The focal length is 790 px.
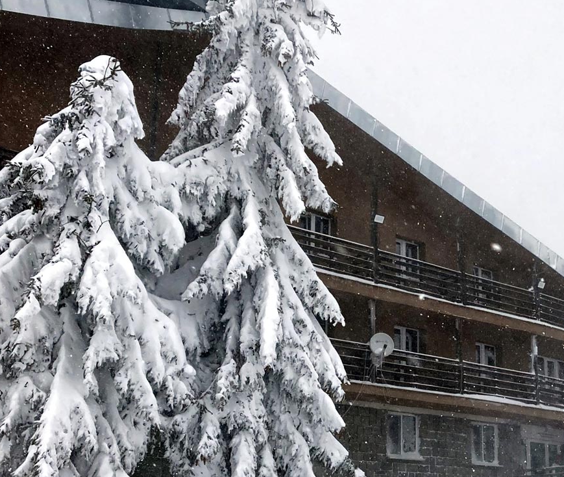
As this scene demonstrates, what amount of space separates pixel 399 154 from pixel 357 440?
754 cm

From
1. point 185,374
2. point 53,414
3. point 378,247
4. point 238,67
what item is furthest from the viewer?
point 378,247

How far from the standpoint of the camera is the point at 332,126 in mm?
20992

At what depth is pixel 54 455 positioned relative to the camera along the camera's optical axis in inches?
346

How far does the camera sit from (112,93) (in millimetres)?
10666

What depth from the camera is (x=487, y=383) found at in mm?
24636

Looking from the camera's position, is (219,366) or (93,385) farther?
(219,366)

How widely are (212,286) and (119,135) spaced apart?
2682 millimetres

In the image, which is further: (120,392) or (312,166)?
(312,166)

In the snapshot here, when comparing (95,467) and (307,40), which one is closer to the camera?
(95,467)

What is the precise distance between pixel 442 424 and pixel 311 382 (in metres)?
11.2

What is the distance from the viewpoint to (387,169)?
2266 centimetres

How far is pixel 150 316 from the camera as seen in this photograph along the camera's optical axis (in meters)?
10.4

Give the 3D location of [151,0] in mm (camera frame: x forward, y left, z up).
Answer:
(19455, 3168, 5776)

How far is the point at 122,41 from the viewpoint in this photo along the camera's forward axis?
18.0 m

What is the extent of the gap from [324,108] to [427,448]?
9620mm

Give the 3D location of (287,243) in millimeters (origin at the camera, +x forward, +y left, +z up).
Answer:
(13399, -99, -83)

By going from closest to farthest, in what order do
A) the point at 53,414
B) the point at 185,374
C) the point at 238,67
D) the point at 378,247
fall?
the point at 53,414, the point at 185,374, the point at 238,67, the point at 378,247

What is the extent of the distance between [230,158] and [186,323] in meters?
2.84

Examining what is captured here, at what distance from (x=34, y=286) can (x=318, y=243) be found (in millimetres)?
12129

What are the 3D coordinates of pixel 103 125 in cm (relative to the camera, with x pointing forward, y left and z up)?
(1030, 230, 145)

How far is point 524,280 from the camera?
88.6ft

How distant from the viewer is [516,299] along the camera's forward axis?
25040 millimetres
